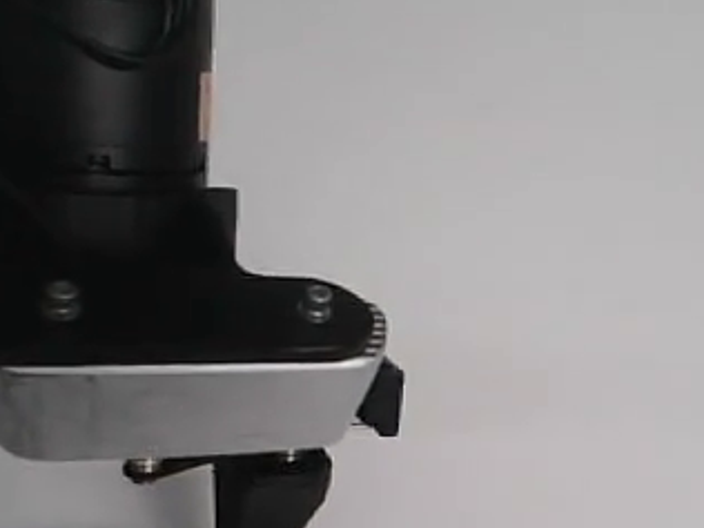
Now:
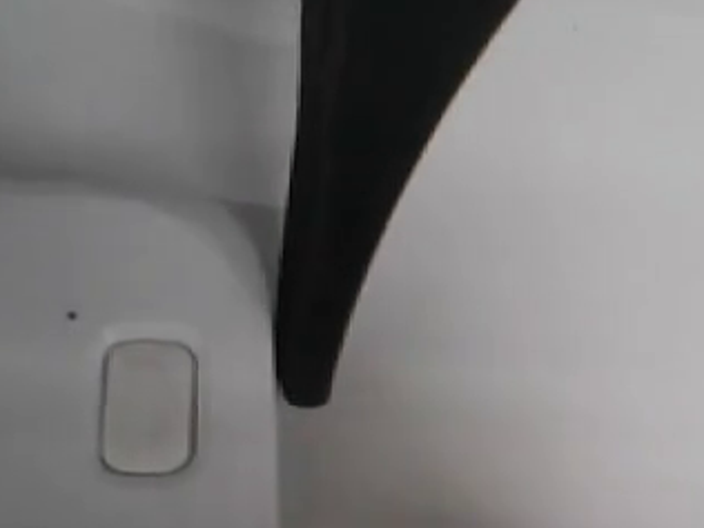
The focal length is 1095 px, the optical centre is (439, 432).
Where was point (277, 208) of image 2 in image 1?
out of view
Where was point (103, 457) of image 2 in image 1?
out of view
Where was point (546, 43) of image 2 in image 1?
[336, 460]
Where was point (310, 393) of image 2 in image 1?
out of view
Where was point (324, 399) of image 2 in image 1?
out of view
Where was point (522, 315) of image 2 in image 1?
out of view
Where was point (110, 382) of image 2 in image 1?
out of view
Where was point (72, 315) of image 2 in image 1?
out of view
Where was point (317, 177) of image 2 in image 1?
out of view
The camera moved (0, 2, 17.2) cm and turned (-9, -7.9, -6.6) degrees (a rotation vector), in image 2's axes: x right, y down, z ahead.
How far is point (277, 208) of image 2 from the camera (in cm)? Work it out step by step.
Match in image 1: out of view, so can't triangulate
Depth ≈ 18.2 cm
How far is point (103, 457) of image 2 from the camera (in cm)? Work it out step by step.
Match in image 1: out of view, so can't triangulate
Depth ≈ 14.0 cm
